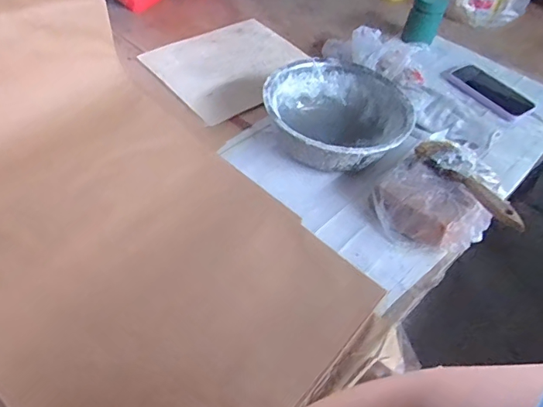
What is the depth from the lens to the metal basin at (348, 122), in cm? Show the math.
Edges: (267, 115), (416, 116)
True span across the line of sight: about 22.9 cm
Apparent span = sqrt((416 - 267)^2 + (116 - 115)^2) = 149 px
Focal length: about 460 px
Distance from the camera = focal length * true span / apparent span = 460 * 22.9 / 149 = 70.7 cm
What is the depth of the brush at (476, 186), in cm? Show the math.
Edges: (419, 143), (524, 225)
True span across the line of sight: about 16.8 cm
Apparent span = sqrt((524 - 419)^2 + (225 - 143)^2) = 133 px
Distance from the camera = focal length * true span / apparent span = 460 * 16.8 / 133 = 58.1 cm
